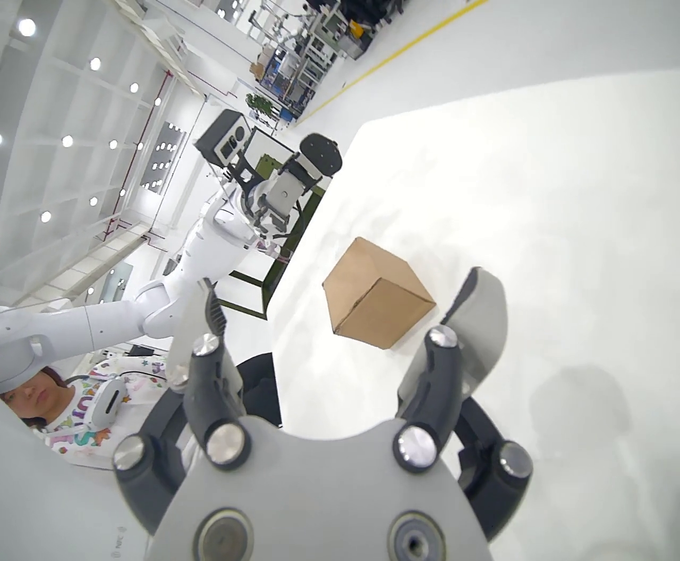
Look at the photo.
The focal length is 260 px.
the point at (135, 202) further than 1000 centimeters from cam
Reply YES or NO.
NO

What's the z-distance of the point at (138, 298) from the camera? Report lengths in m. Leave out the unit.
0.482

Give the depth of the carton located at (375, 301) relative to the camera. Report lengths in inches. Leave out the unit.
9.7

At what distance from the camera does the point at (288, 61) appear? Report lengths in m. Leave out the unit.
3.314

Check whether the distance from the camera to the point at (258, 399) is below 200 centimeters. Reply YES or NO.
YES

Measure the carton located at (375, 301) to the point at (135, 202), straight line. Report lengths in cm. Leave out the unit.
661.1

